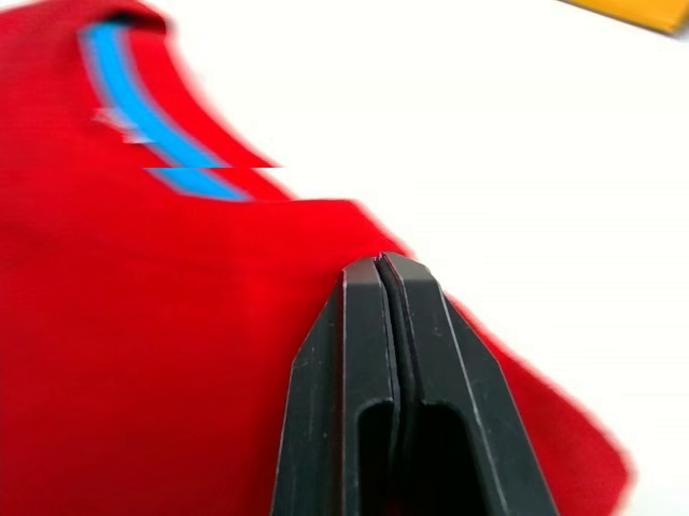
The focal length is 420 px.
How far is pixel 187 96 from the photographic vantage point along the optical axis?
16.0 cm

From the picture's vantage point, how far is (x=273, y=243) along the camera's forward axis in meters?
0.106

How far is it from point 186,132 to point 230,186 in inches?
1.41

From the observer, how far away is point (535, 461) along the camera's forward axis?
0.051 metres

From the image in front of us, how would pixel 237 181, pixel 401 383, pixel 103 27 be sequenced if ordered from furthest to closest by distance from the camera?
pixel 103 27 > pixel 237 181 > pixel 401 383

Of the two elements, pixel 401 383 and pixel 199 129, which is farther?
pixel 199 129

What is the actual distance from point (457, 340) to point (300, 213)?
0.062 metres

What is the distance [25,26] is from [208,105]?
0.084 m

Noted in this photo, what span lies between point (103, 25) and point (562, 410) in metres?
0.213

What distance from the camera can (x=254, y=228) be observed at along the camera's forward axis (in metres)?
0.109

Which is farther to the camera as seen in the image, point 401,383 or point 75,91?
point 75,91

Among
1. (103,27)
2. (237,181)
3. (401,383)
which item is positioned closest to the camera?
(401,383)

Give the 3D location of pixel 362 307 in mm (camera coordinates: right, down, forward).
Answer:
(3, 9, 68)

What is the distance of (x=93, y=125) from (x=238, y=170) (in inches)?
2.20

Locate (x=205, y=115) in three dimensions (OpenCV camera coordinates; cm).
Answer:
(-5.1, -5.0, 15.3)

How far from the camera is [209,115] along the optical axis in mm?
154

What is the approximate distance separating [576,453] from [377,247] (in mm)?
60

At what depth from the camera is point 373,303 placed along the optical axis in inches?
2.70

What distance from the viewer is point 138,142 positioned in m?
0.136

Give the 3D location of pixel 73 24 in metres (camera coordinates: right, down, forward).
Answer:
(-0.112, -0.095, 0.172)

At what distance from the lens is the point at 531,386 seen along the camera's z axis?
0.080 meters

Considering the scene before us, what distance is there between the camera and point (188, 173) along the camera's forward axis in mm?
126

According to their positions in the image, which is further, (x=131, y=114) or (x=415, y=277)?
(x=131, y=114)
